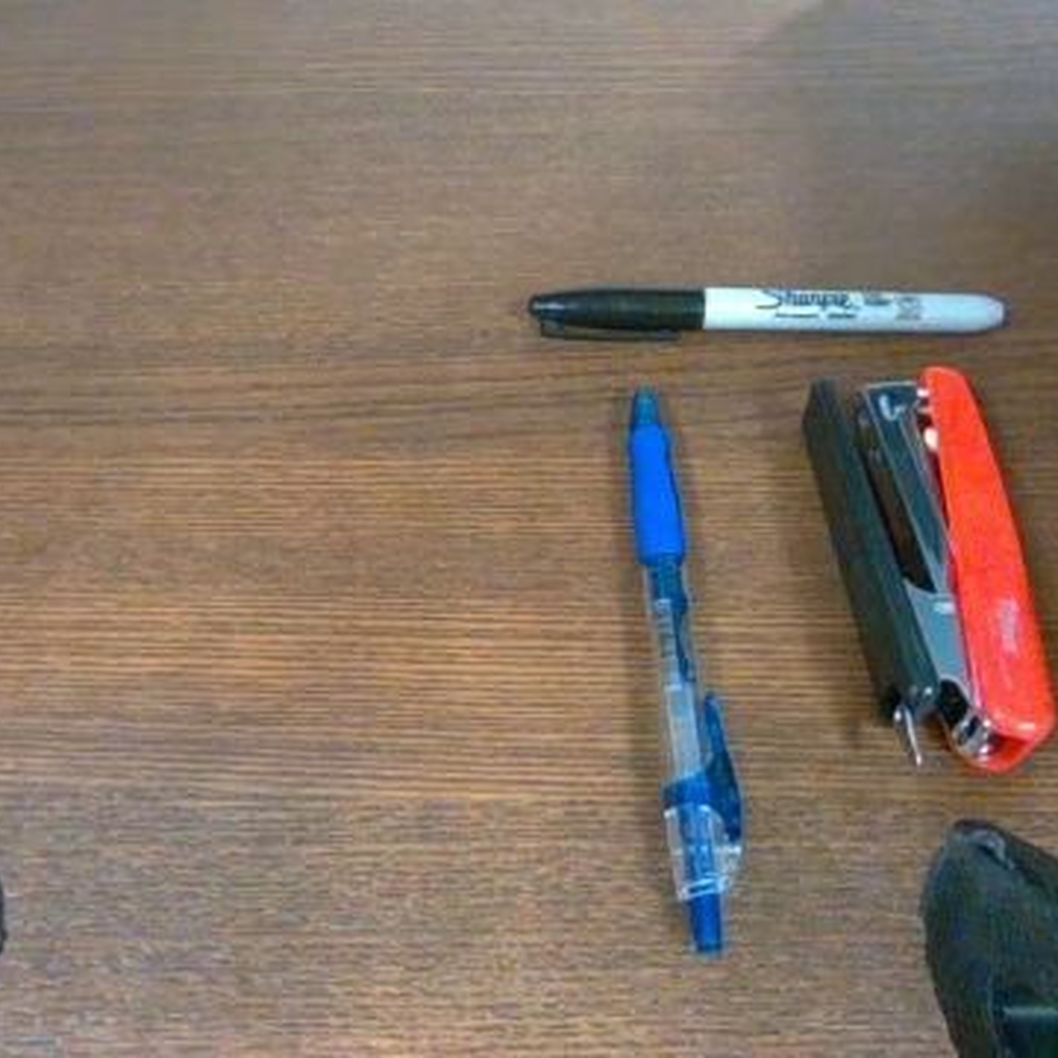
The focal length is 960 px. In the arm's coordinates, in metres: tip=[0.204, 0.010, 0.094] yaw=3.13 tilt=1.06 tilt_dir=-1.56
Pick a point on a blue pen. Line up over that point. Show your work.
Blue pen: pixel (700, 783)
Going straight down, the gripper lands at: (493, 1024)
Gap right in the image ≈ 0.044 m
Gap up in the image ≈ 0.045 m
Image right, in the arm's axes = (cos(yaw), sin(yaw)) = (cos(3.13), sin(3.13)) = (-1.000, 0.012)
Image up, in the arm's axes = (-sin(yaw), cos(yaw)) = (-0.012, -1.000)
Move = gap right · image right + gap up · image up = 0.044 · (-1.000, 0.012) + 0.045 · (-0.012, -1.000) = (-0.045, -0.044) m
New position = tip + move = (0.204, 0.010) + (-0.045, -0.044) = (0.159, -0.034) m
Length of the move = √((-0.045)² + (-0.044)²) = 0.063 m
Lined up already (within 0.02 m)? 0.063 ≥ 0.02, so no
